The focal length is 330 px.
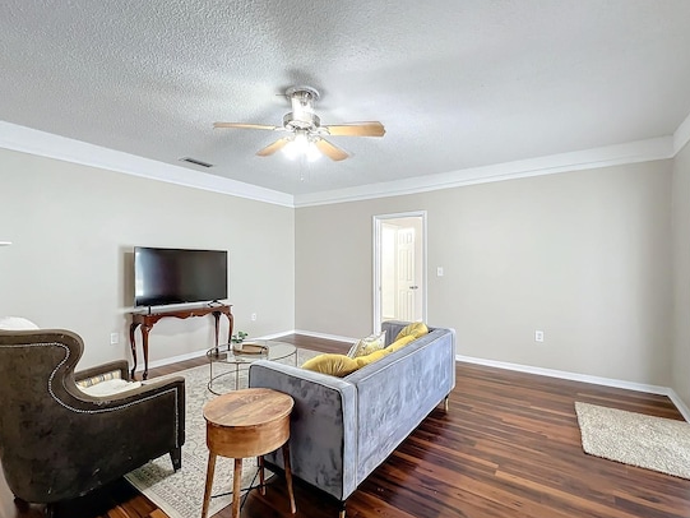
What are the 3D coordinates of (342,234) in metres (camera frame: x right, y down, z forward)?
(-0.05, -0.41, 5.59)

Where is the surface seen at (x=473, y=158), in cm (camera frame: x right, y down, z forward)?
(152, -118, 402)

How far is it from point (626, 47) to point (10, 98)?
4.23 metres

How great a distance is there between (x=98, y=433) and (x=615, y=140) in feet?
15.9

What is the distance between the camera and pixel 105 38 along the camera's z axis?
187 cm

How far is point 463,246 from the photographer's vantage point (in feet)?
14.8

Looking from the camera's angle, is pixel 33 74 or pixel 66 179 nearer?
pixel 33 74

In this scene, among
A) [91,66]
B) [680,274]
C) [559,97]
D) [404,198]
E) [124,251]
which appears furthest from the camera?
[404,198]

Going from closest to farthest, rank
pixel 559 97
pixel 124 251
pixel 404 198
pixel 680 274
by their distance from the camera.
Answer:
pixel 559 97, pixel 680 274, pixel 124 251, pixel 404 198

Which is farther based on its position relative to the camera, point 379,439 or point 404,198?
point 404,198

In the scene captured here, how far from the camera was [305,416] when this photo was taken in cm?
174

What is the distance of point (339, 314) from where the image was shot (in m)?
5.62

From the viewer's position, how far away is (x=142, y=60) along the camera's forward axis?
207 centimetres

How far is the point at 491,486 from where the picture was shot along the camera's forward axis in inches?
77.7

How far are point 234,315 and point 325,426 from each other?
372cm

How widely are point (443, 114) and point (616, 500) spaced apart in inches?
111

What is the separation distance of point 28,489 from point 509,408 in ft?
11.0

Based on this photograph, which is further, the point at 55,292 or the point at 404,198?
the point at 404,198

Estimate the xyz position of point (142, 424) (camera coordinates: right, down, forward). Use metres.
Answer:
(-1.15, 0.94, 1.85)

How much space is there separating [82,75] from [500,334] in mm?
4765

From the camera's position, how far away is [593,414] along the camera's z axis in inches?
115

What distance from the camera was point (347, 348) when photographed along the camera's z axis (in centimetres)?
509

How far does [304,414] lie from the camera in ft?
5.72
